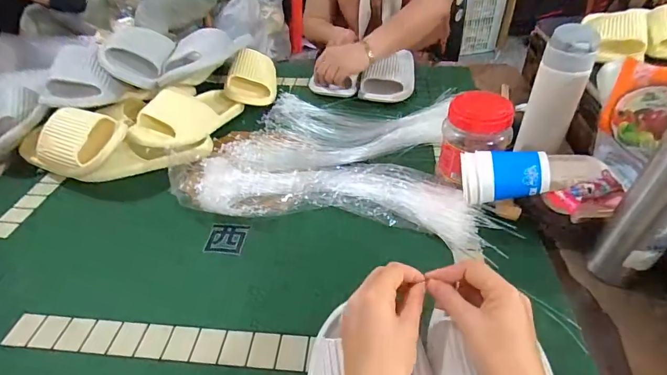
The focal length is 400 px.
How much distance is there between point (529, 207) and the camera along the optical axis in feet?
1.888

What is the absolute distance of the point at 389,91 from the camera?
0.858m

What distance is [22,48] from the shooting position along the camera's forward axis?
4.154 ft

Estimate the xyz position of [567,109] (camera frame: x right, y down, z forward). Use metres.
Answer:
(0.335, -0.112, 0.566)

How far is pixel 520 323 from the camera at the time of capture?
0.322 m

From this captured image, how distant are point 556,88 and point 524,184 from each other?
0.174 m

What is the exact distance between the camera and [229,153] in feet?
2.209

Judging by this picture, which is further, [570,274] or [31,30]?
[31,30]

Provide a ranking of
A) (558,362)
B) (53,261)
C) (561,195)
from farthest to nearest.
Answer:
(53,261), (561,195), (558,362)

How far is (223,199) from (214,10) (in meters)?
1.230

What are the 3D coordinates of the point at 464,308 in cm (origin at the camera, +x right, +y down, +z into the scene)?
(11.5, 10.7, 34.9)

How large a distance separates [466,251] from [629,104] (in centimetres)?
27.6

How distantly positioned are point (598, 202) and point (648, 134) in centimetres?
9.9

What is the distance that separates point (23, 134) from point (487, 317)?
819 mm

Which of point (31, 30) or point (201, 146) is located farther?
point (31, 30)

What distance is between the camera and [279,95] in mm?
848

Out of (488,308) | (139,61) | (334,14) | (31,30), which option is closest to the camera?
(488,308)

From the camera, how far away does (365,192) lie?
575 mm

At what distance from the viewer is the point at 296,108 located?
820mm

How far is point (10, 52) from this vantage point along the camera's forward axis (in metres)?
1.221

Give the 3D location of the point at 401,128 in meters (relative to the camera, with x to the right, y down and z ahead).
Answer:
(0.130, -0.113, 0.749)

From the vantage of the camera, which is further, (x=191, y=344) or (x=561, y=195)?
(x=561, y=195)

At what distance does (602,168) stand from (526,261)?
0.166 meters
